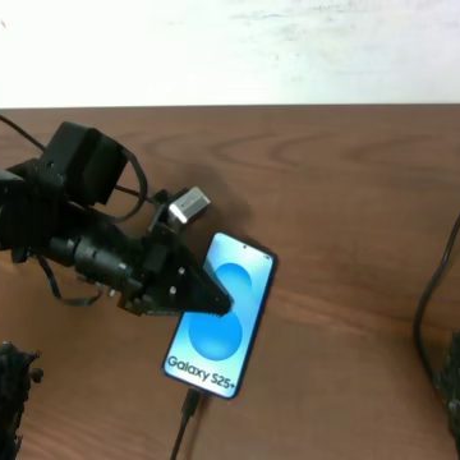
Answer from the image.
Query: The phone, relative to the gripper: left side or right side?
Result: left
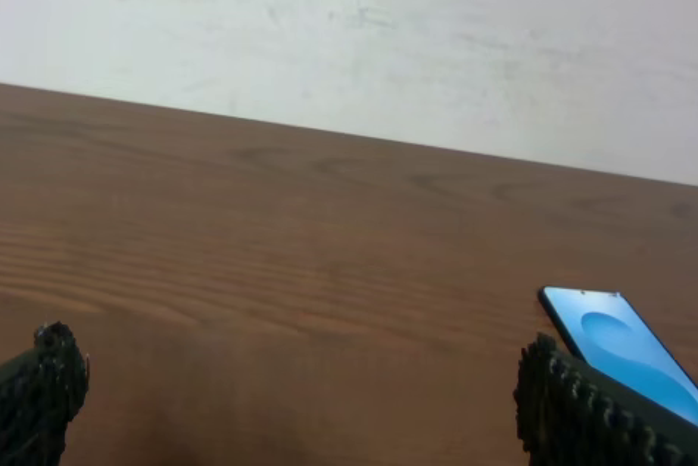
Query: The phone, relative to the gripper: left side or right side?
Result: right
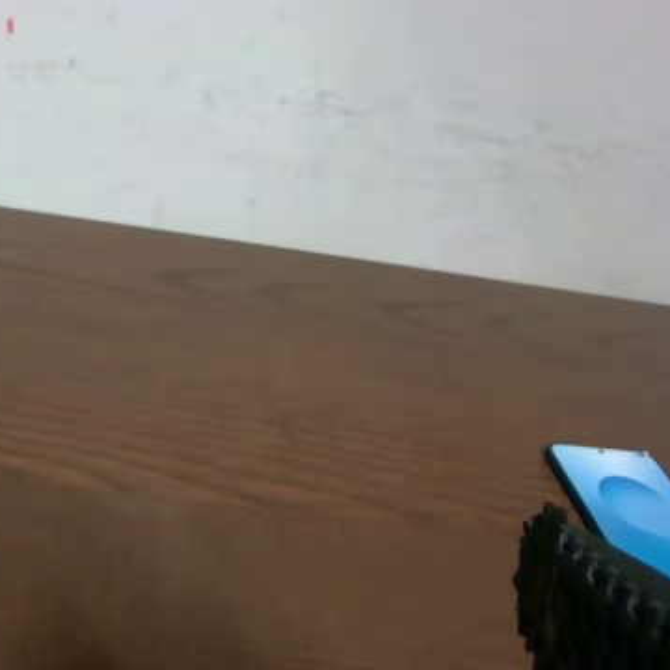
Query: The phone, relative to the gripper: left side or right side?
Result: right
